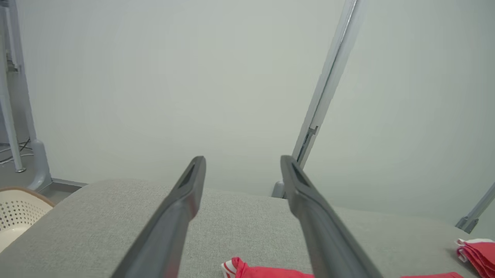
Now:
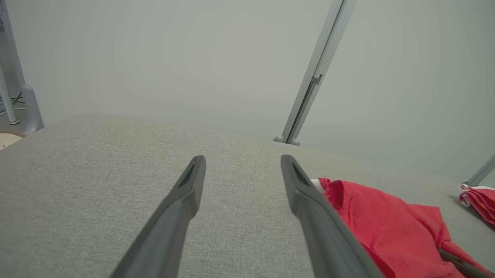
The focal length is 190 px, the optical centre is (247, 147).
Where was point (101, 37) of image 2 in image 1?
[112, 99]
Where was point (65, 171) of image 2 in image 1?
[90, 267]
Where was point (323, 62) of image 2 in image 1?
[317, 116]
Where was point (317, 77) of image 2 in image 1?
[313, 128]
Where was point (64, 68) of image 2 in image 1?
[74, 126]
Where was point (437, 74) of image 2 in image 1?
[424, 121]
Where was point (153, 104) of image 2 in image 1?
[158, 156]
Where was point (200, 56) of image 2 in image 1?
[204, 114]
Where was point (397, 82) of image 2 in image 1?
[388, 130]
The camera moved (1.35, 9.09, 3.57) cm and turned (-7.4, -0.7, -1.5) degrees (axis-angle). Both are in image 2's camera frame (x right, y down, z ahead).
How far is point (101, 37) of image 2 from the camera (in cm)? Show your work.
In image 1: (112, 99)
Lens distortion: too large to triangulate
Depth: about 57.0 cm
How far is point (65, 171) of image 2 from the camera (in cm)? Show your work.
In image 1: (90, 267)
Lens distortion: too large to triangulate
Depth: about 22.1 cm
